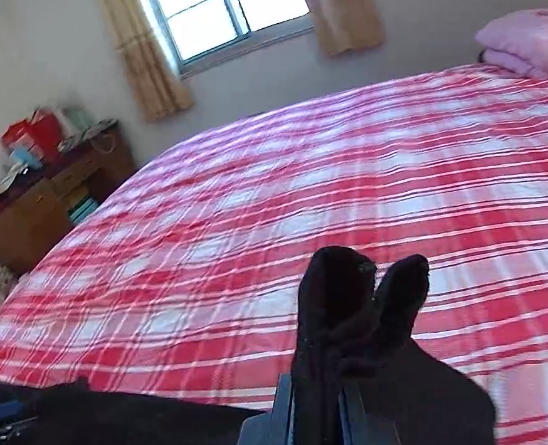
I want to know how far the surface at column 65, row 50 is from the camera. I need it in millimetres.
2486 millimetres.

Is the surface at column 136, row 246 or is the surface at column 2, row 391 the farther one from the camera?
The surface at column 136, row 246.

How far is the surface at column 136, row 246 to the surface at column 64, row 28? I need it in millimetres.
2657 millimetres.

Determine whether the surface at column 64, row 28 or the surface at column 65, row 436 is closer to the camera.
The surface at column 65, row 436.

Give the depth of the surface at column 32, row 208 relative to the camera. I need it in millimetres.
1881 millimetres.

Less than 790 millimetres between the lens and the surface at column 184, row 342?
Yes.

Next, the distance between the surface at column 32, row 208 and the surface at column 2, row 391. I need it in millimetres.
1756 millimetres.

